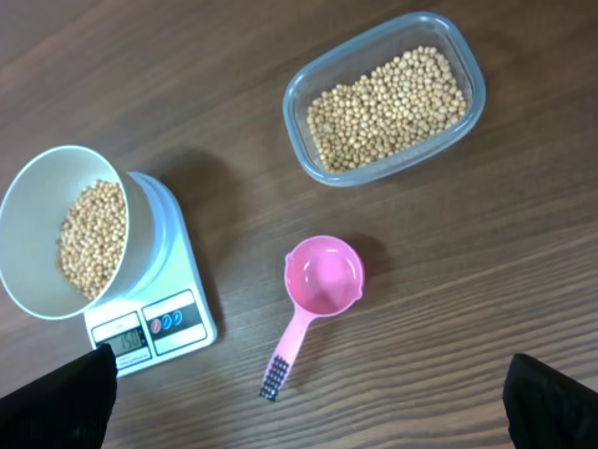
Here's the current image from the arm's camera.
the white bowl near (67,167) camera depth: 41.9 cm
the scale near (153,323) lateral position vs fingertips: 17.1 cm to the left
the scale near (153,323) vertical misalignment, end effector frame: 20.7 cm down
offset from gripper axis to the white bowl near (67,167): 25.6 cm to the left, 4.9 cm down
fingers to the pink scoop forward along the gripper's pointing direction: 26.2 cm
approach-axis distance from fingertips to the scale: 27.8 cm
